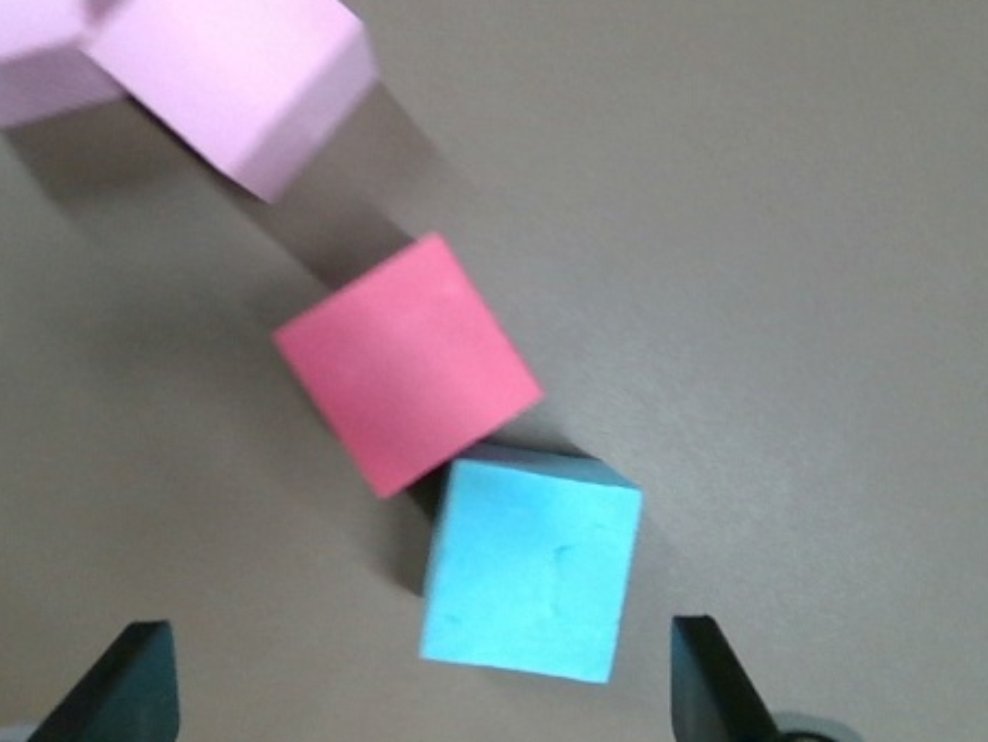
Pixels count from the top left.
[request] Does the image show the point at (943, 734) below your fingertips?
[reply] yes
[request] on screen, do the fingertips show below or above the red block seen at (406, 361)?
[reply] below
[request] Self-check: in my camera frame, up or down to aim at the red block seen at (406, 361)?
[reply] up
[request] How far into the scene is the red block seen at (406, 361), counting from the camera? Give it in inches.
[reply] 10.0 inches
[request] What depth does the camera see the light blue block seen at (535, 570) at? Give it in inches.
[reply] 10.1 inches
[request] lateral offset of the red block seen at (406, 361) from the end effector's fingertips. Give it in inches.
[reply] 0.4 inches left
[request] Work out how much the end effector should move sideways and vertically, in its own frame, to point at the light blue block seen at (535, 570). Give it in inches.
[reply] 1.1 inches right, 1.1 inches down
